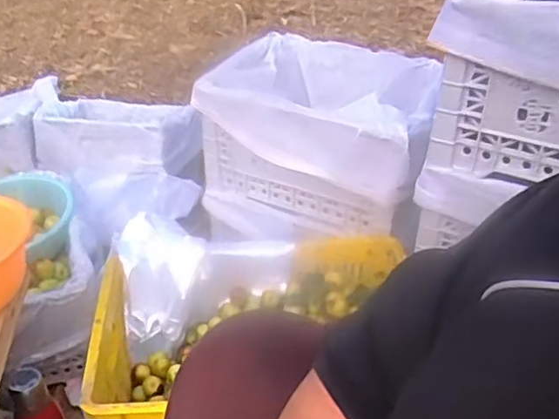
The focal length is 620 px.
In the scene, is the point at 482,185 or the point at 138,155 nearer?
the point at 482,185

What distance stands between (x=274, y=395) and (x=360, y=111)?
1.938 ft

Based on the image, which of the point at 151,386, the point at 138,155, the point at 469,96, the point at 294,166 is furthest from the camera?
the point at 138,155

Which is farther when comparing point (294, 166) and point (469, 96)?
point (294, 166)

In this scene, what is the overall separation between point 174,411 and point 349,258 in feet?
1.986

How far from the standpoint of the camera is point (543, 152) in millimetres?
856

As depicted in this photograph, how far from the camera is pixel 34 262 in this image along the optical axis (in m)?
1.178

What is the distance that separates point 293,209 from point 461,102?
0.451 metres

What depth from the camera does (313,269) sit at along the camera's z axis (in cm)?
110.9

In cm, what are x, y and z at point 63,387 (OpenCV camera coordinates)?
(-42.4, 34.7, 115.5)

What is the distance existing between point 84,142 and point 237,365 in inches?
54.79

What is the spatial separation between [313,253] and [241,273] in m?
0.134

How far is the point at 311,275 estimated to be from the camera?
1.111m

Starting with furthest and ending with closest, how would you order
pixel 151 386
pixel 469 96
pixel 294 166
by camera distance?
pixel 294 166
pixel 151 386
pixel 469 96

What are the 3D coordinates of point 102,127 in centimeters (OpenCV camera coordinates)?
(-51.8, -23.4, 181.2)

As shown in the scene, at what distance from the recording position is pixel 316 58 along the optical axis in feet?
4.310

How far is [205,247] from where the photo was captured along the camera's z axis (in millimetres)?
1080

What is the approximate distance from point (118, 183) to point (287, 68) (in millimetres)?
485

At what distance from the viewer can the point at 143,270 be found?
106.9 centimetres

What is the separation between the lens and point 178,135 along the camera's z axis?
6.090ft

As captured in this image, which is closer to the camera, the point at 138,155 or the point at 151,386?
the point at 151,386

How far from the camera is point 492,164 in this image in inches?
35.51

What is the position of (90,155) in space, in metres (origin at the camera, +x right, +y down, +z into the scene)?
(-0.574, -0.159, 1.868)
